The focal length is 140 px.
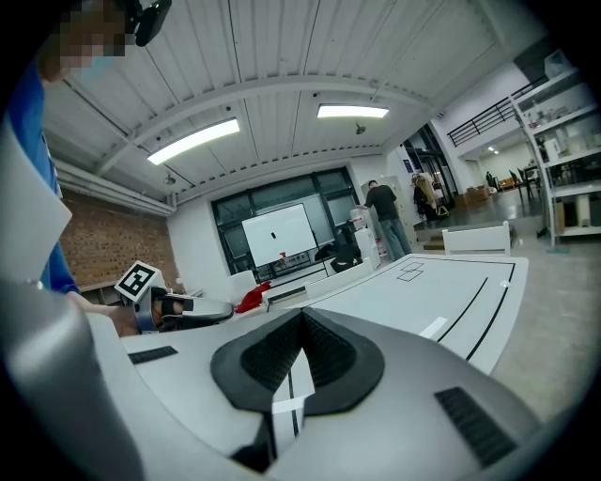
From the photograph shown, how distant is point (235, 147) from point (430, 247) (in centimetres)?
410.8

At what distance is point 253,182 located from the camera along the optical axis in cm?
289.7

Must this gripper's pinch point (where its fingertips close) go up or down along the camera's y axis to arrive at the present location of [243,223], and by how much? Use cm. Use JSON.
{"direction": "up", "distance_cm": 36.8}

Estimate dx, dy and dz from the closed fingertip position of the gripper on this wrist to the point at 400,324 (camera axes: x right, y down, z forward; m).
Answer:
(0.246, 0.156, 0.178)

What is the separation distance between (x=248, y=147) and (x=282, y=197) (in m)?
1.374

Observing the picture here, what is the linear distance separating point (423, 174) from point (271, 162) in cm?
396.0

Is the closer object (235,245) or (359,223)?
(359,223)

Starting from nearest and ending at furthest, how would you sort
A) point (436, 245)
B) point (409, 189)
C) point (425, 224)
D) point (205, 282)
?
1. point (436, 245)
2. point (205, 282)
3. point (425, 224)
4. point (409, 189)

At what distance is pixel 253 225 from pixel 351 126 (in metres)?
2.700

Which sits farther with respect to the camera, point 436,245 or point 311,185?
point 311,185

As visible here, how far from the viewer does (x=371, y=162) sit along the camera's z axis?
3277 millimetres

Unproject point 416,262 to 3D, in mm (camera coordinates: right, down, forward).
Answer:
(528, 103, 565)

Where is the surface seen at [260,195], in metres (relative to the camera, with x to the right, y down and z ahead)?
(-1.037, -1.065, 3.198)

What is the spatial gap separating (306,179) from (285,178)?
0.517 metres

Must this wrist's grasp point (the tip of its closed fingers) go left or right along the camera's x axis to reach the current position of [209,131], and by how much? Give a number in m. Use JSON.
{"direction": "left", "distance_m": 1.041}

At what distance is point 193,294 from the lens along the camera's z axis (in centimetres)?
214.9

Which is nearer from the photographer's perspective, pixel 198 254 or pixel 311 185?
pixel 198 254

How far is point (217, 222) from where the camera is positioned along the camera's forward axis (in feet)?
9.800

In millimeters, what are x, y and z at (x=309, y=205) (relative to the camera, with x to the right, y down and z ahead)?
(120, -858, 3361)

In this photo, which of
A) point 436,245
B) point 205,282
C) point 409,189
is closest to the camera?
point 436,245

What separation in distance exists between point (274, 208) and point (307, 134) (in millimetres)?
1716

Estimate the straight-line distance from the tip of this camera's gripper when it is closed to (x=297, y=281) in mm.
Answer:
2787

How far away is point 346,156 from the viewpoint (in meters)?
3.106

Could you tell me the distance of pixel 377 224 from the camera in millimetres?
3009

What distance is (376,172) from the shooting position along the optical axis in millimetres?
3276

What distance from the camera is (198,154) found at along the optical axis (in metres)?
1.766

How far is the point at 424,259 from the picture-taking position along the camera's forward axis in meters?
0.547
